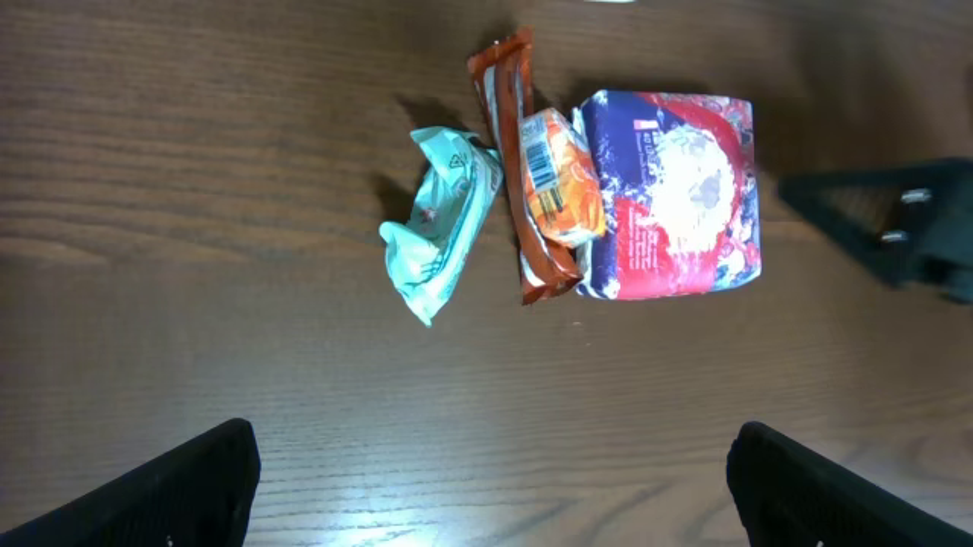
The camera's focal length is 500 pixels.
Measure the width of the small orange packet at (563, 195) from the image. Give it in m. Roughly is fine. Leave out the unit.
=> 0.04
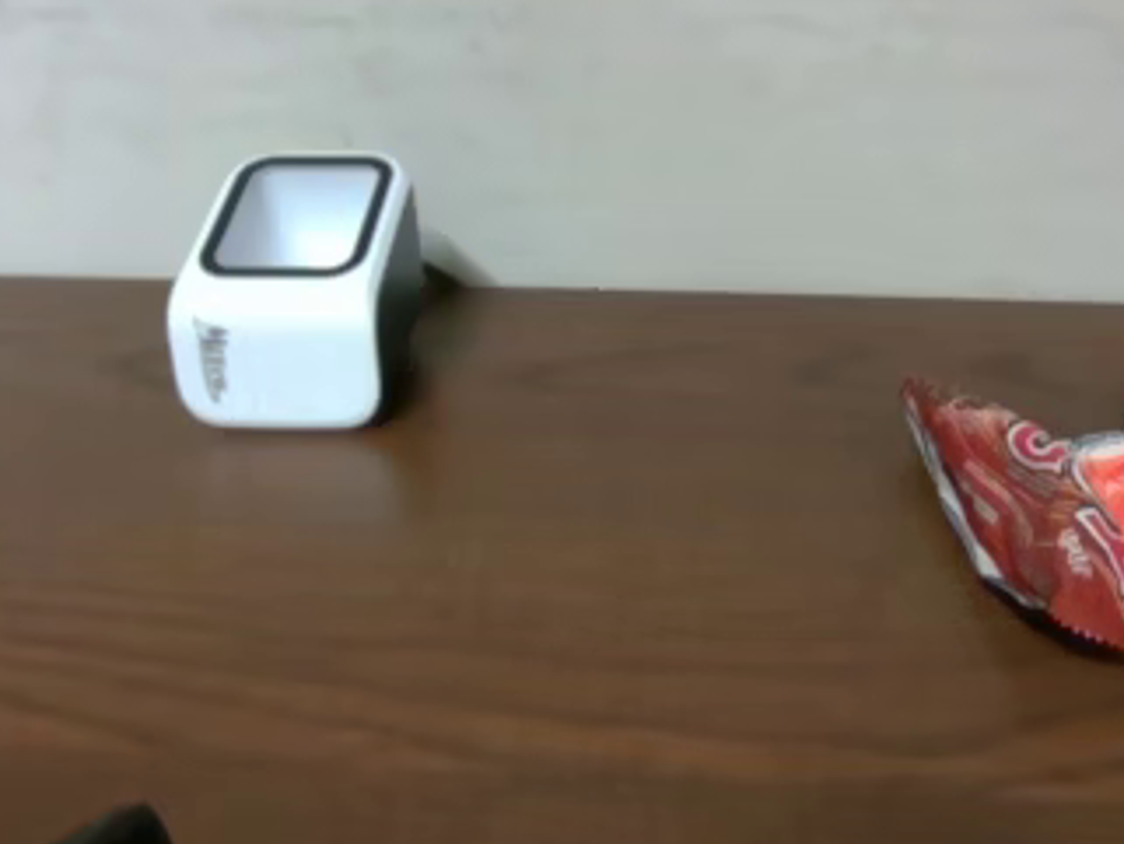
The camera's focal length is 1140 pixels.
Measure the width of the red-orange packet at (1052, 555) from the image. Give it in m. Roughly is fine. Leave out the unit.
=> 0.05
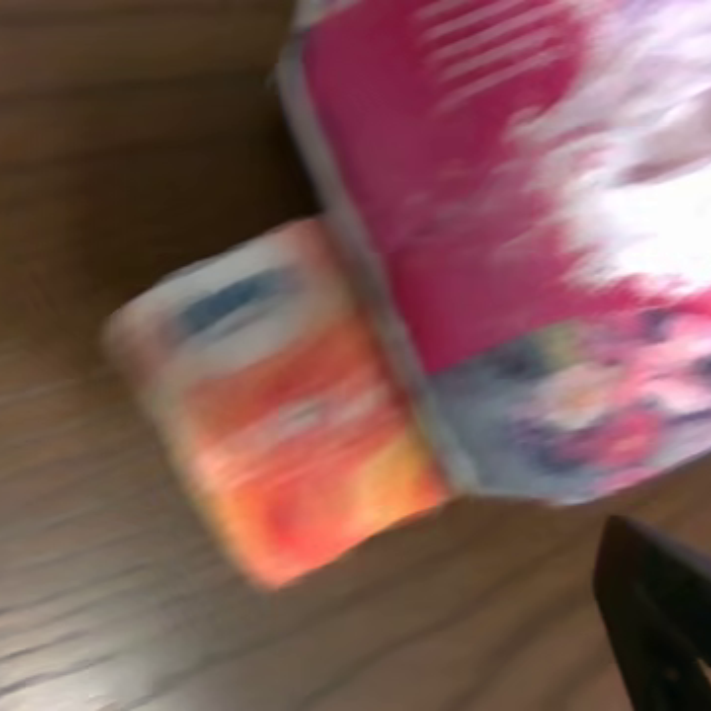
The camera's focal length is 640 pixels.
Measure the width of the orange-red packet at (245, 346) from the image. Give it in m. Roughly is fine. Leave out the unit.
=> 0.05
